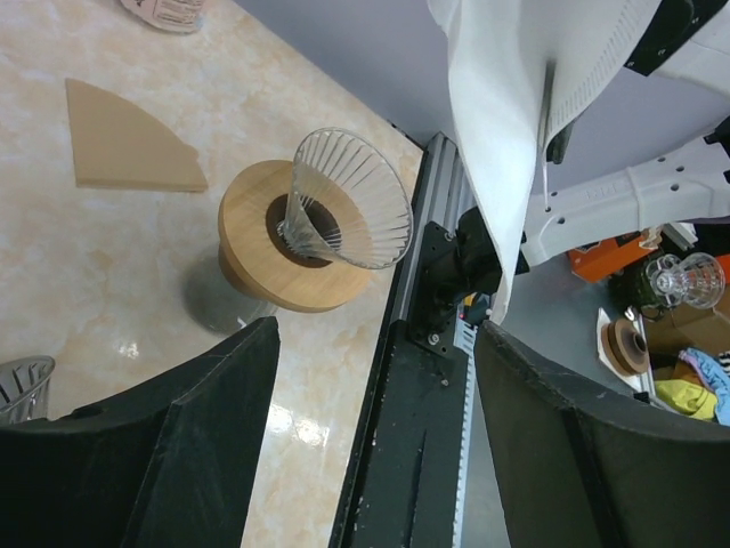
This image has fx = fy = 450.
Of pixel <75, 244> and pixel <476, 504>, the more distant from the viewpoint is pixel <476, 504>.
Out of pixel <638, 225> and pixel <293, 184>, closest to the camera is pixel <293, 184>.
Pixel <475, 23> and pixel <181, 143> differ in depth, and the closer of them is pixel <475, 23>.
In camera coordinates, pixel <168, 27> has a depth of 50 centimetres.
